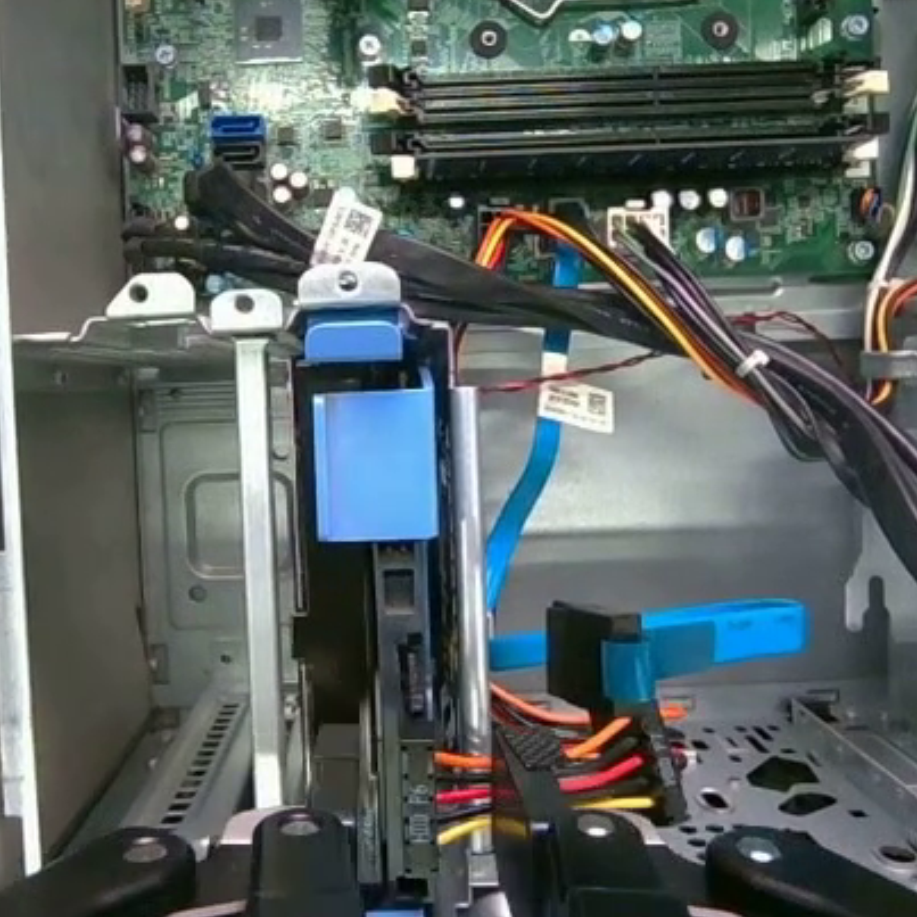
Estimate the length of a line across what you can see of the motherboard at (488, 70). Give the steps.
Physical size: about 23.8 cm
Opposite edges: (124, 70), (879, 70)
Size in pixels = 879 - 124 = 755 px
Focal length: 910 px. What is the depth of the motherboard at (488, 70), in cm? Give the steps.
Depth = focal length * physical size / size in pixels = 910 * 23.8 / 755 = 28.7 cm
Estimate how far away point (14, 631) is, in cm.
14.9
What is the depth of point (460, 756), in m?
0.164
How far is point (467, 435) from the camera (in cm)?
16.7
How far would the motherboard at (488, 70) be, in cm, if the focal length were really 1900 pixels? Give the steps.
Depth = focal length * physical size / size in pixels = 1900 * 23.8 / 755 = 59.9 cm
